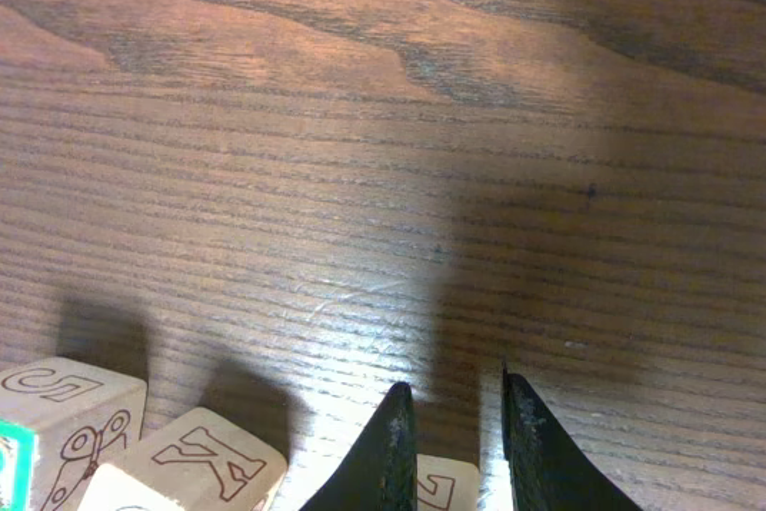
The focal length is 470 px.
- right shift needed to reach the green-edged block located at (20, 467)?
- Nope.
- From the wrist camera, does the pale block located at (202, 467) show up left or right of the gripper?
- Left.
